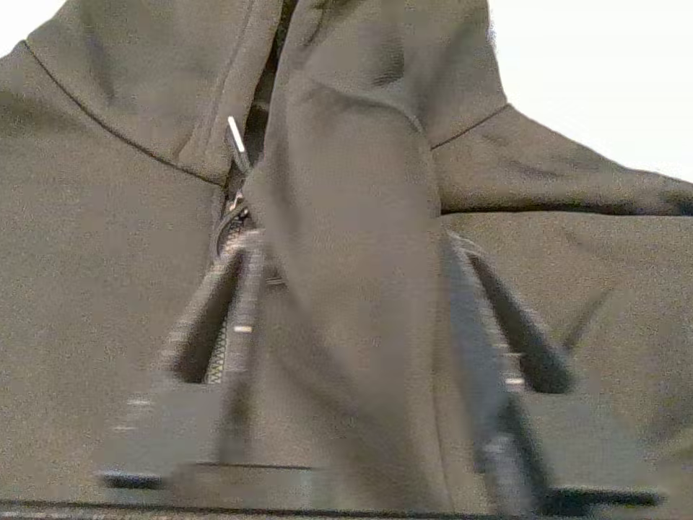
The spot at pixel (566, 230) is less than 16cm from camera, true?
No
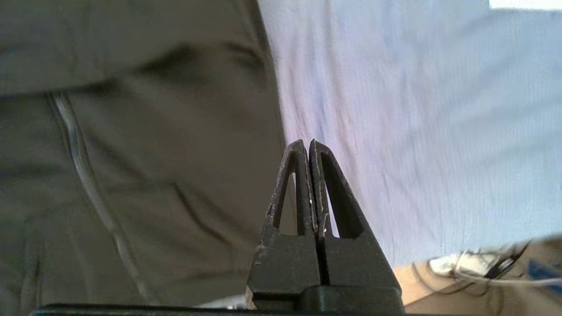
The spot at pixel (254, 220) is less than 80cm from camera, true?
Yes
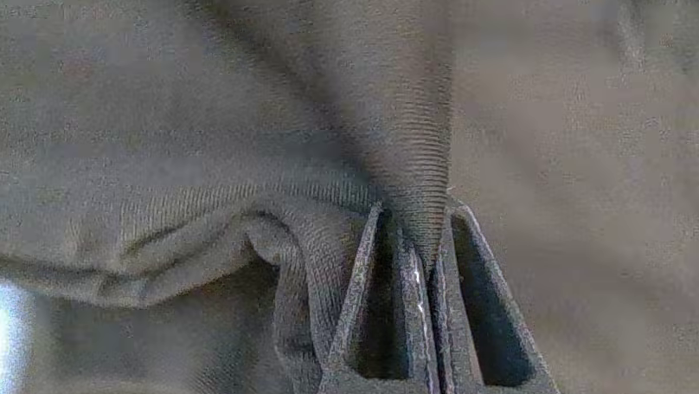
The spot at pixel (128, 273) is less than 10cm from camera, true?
No
